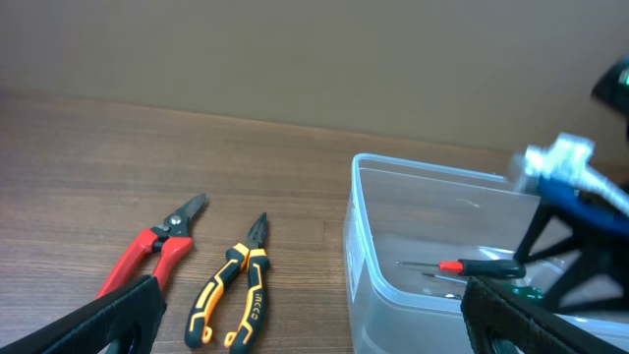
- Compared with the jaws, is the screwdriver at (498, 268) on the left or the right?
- right
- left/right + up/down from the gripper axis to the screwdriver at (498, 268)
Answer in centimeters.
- right by 20.5 centimeters, then down by 17.3 centimeters
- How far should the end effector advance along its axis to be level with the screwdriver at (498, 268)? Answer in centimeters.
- roughly 20.1 centimeters
